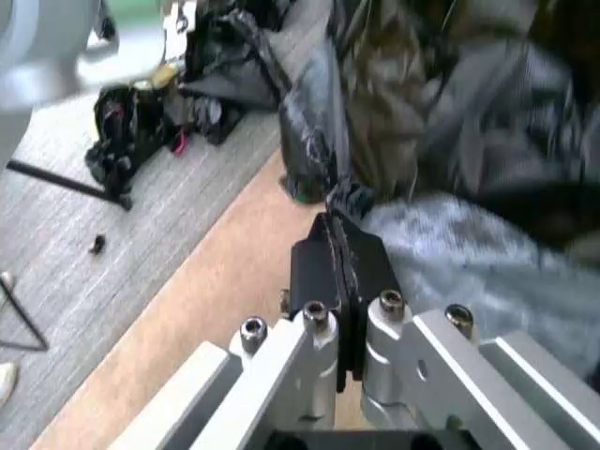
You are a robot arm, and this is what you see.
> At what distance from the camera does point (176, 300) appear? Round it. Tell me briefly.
About 71 cm from the camera.
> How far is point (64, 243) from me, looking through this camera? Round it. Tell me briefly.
Maybe 95 cm.
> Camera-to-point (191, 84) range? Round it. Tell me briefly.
It's about 81 cm away.
